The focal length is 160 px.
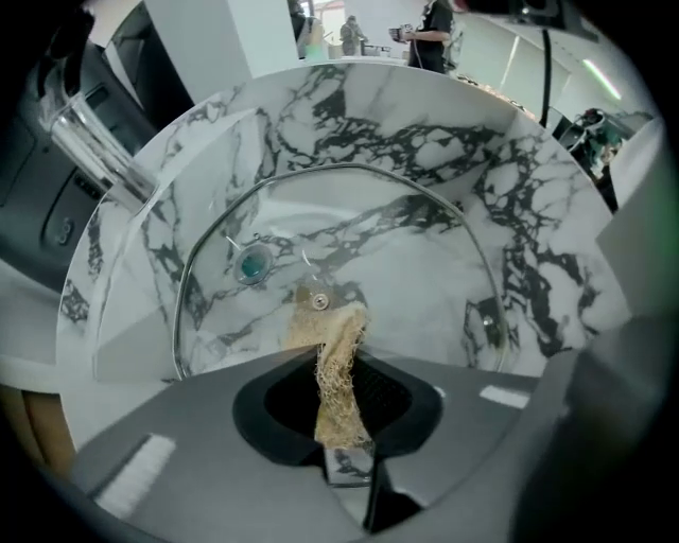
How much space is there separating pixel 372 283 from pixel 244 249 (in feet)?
0.607

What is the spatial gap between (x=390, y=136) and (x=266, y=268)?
9.43 inches

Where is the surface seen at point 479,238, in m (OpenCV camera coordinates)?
(0.175, -0.037, 0.154)

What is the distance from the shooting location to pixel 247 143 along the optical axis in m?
0.170

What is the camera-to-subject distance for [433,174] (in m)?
0.192

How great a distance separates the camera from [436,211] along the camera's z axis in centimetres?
20.6

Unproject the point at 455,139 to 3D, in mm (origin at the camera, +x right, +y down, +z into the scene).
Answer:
(147, -157, 135)

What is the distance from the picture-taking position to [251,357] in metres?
0.159

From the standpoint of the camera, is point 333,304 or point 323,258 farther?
point 323,258

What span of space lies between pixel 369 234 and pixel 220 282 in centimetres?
21.7

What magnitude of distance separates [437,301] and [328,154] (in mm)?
261

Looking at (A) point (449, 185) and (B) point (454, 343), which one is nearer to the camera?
(B) point (454, 343)

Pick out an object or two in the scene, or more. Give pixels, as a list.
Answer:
- marble sink [553,202]
- glass pot lid [425,264]

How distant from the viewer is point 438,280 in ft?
0.556

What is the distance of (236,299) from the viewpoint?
188 mm

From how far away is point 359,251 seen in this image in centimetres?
19.5

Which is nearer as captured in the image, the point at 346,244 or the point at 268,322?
the point at 268,322

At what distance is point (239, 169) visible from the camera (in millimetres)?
176
